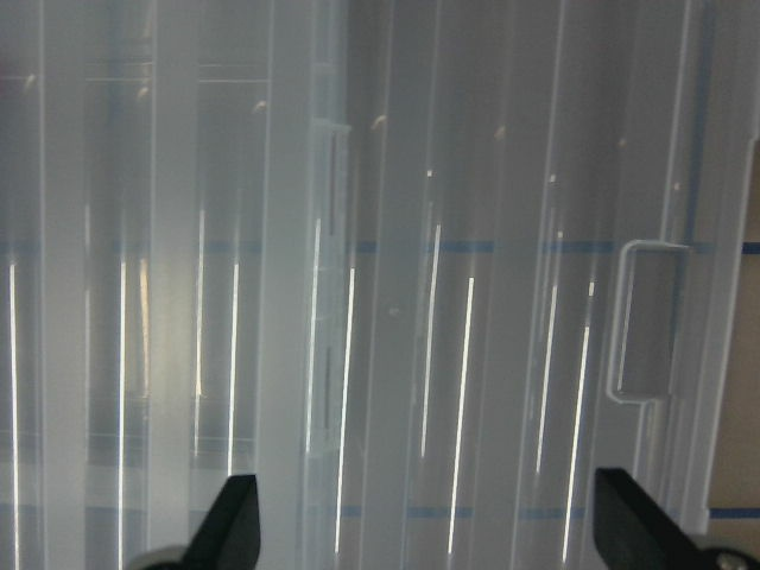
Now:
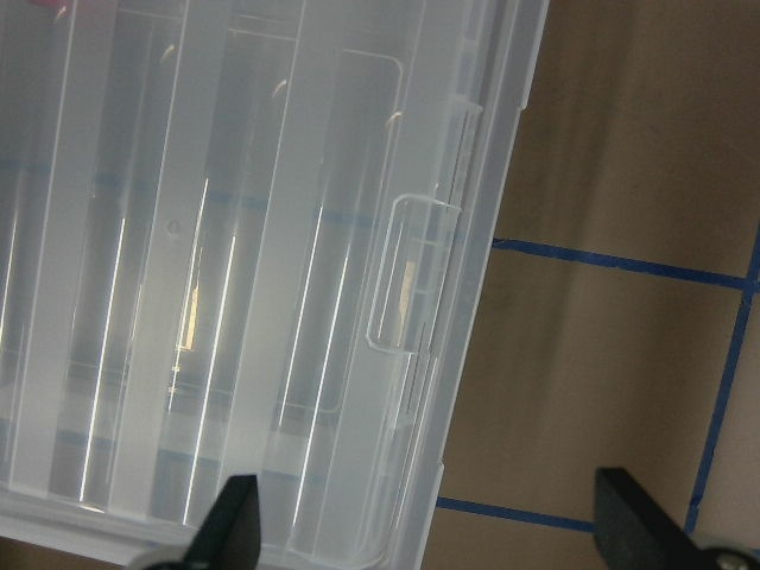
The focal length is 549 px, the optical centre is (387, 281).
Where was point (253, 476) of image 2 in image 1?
on the gripper
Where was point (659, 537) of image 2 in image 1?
on the gripper
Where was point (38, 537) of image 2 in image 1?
out of view
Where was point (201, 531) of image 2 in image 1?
on the gripper
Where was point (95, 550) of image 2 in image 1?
out of view
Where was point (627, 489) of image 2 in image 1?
on the gripper
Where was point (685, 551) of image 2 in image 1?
on the gripper
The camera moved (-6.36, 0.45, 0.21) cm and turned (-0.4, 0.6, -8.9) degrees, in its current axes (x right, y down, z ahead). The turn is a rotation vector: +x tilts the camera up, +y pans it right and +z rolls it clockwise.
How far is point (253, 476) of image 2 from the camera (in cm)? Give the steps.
In image 1: it moves with the camera, so can't triangulate
Depth ≈ 14.6 cm
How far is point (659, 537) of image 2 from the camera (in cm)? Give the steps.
In image 1: it moves with the camera, so can't triangulate
Depth ≈ 11.3 cm
